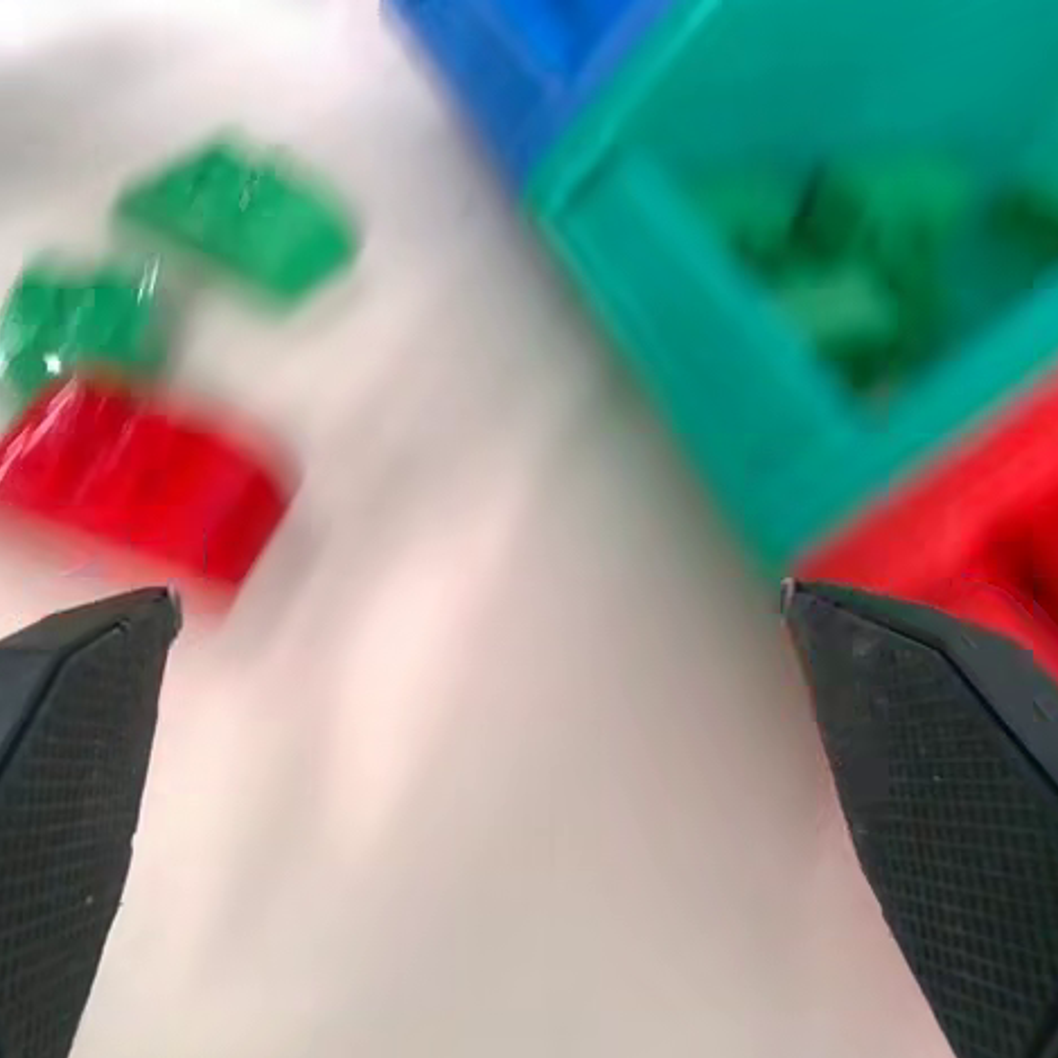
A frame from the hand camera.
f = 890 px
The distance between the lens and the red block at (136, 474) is 172 millimetres.
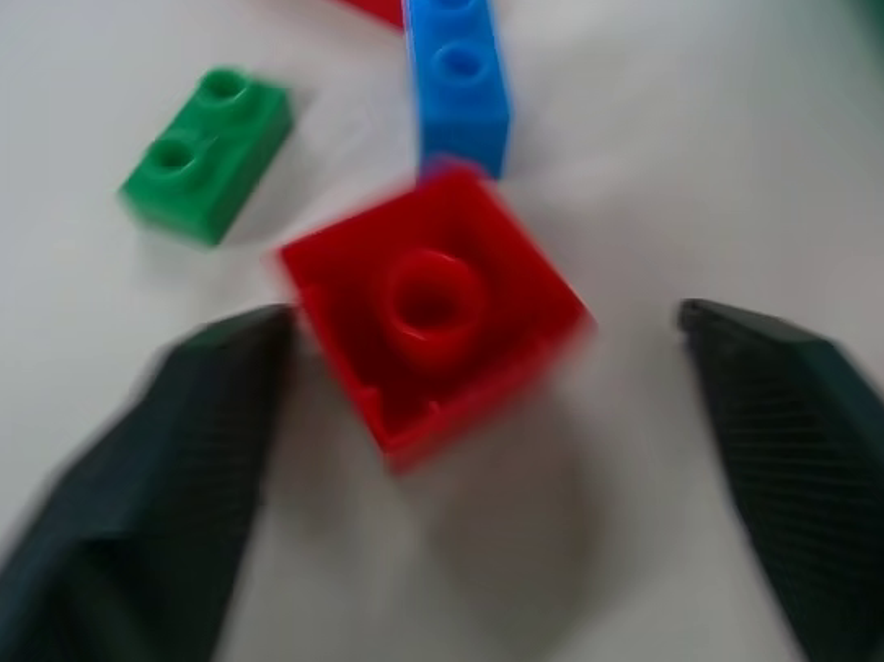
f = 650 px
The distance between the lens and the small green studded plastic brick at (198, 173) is 108 millimetres.
